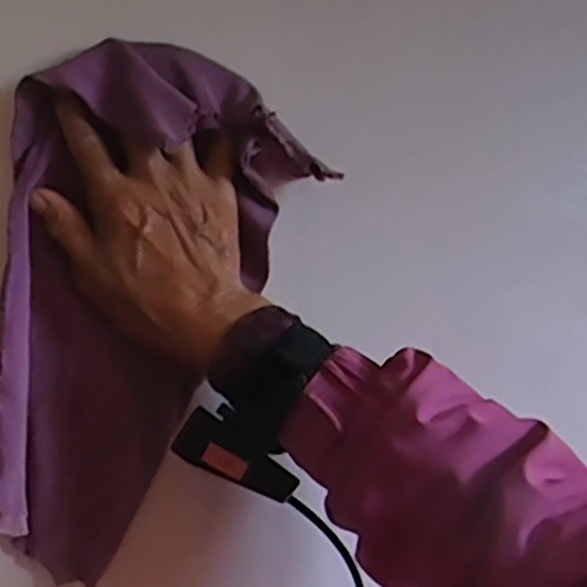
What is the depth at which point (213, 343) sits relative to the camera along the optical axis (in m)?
0.39

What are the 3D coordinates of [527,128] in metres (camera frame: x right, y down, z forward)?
(0.181, -0.128, 0.558)

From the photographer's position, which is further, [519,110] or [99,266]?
[519,110]

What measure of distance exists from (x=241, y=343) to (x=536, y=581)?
178mm

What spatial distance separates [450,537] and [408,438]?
0.154 feet

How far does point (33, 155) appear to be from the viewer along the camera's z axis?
1.398 feet

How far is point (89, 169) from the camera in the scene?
16.37 inches

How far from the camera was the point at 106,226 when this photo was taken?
0.41 meters

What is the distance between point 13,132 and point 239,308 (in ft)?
0.56

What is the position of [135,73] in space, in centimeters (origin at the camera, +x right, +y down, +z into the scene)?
(-9.3, -12.9, 42.2)

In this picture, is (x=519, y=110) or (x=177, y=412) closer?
(x=177, y=412)

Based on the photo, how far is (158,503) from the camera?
43.7cm

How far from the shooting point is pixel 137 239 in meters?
0.41

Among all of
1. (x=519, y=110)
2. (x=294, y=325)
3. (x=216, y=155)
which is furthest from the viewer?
(x=519, y=110)

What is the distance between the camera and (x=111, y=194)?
0.41 m

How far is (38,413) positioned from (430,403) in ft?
0.74

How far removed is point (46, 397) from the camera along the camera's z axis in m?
0.42

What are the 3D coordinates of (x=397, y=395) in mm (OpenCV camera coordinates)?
(51, 49, 352)

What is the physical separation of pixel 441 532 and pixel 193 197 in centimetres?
22.7

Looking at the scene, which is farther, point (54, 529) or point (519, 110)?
point (519, 110)

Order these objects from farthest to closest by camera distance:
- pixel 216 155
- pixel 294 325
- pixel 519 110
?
pixel 519 110 > pixel 216 155 > pixel 294 325

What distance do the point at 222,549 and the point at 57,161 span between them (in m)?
0.25

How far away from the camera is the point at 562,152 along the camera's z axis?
21.35 inches
